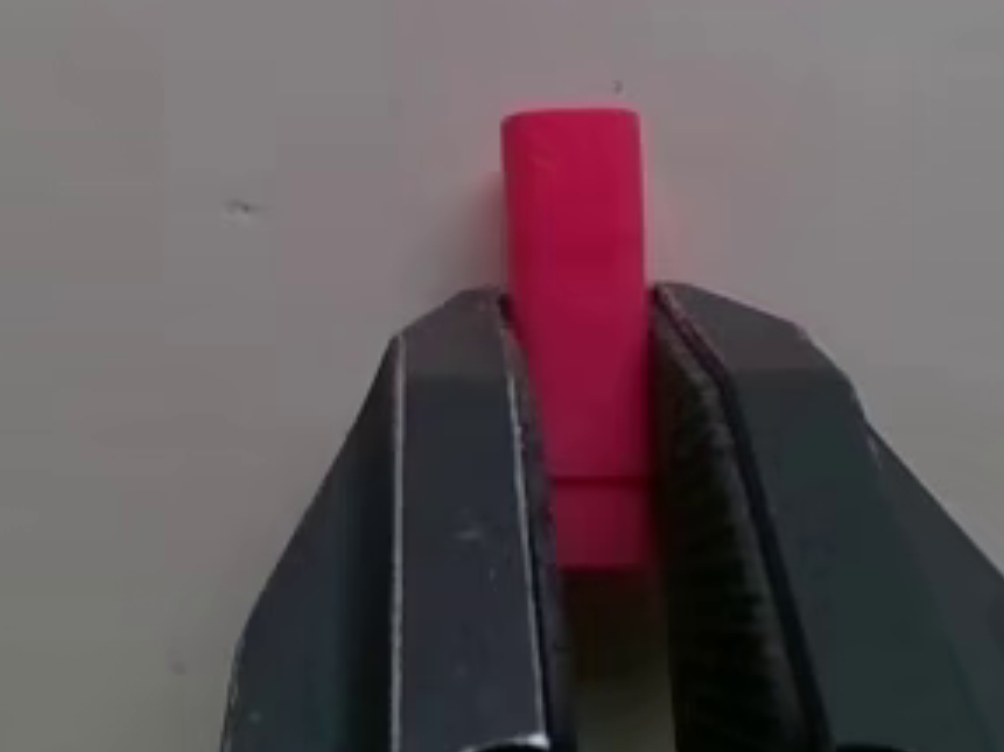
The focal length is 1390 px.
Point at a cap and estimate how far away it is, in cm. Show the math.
Location: (575, 285)
Edge pixels: (571, 108), (588, 569)
Apparent size = sqrt((588 - 571)^2 + (569 - 108)^2) = 461 px
Physical size: about 3.2 cm
Depth = focal length * physical size / apparent size = 1390 * 3.2 / 461 = 9.6 cm
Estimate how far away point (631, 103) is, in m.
0.120
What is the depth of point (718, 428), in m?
0.076
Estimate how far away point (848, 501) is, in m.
0.071
